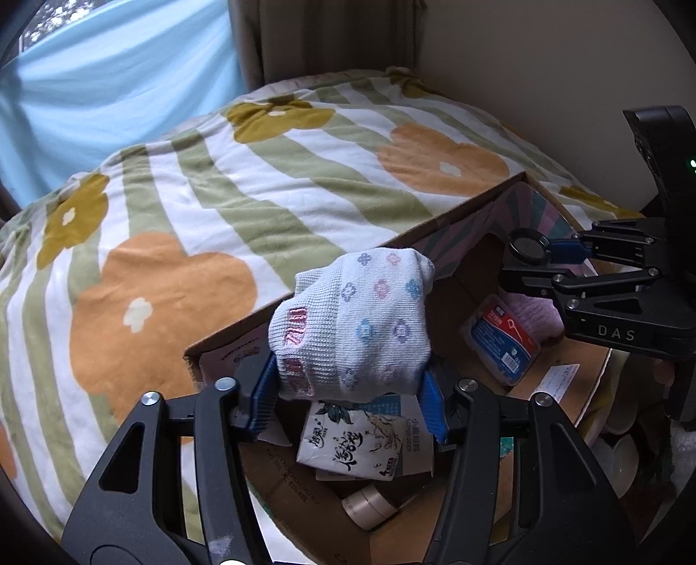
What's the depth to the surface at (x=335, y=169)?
The surface at (x=335, y=169) sits about 39.5 cm away.
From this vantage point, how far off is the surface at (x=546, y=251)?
That's 14.8 cm.
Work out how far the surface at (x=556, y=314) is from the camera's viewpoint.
The depth is 18.9 cm.
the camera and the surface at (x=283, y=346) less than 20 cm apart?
Yes.
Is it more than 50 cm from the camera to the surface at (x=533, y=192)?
No.
